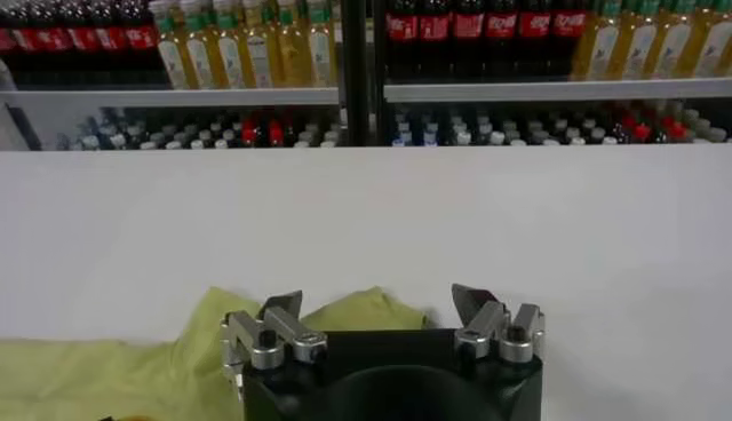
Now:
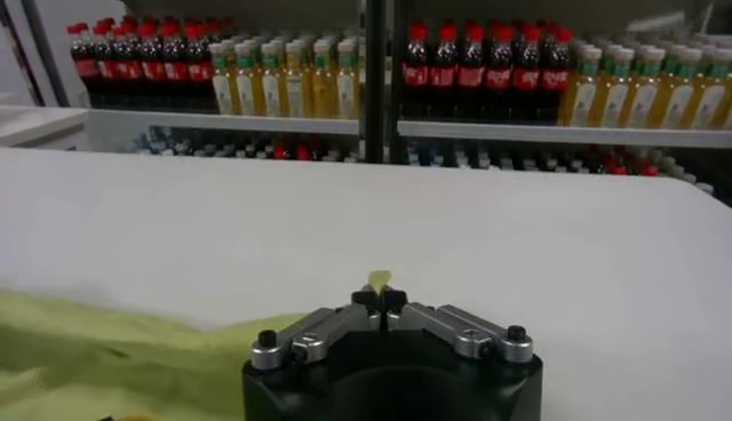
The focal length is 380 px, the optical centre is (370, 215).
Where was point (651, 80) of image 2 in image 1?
[684, 18]
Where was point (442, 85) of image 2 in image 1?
[434, 38]
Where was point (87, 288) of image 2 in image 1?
out of view
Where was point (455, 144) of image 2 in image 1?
[451, 109]
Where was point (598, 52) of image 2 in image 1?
out of view
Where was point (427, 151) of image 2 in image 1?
[419, 118]
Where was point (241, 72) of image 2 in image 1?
[192, 36]
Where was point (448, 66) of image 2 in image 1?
[441, 15]
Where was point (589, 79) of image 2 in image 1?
[610, 21]
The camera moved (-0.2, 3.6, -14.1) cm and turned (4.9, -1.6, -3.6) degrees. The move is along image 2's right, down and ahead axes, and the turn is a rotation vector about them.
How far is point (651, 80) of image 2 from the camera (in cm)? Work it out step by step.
Same point in image 1: (684, 18)
Lens distortion: small
With the camera's turn undone = (684, 18) rotated by (-4.9, 1.6, 3.6) degrees = (701, 73)
Parallax in x = 701 - 651 = 50 px
Pixels from centre = 701 - 370 = 331 px
Depth = (focal length · move right - pixels from centre · move ahead) / parallax = (380 · (-0.2) - 331 · (-14.1)) / 50 = (-76 - (-4667.1)) / 50 = 4591.1 / 50 = 91.8 cm
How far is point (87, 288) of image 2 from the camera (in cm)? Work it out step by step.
Same point in image 1: out of view, so can't triangulate
Depth ≈ 33.7 cm
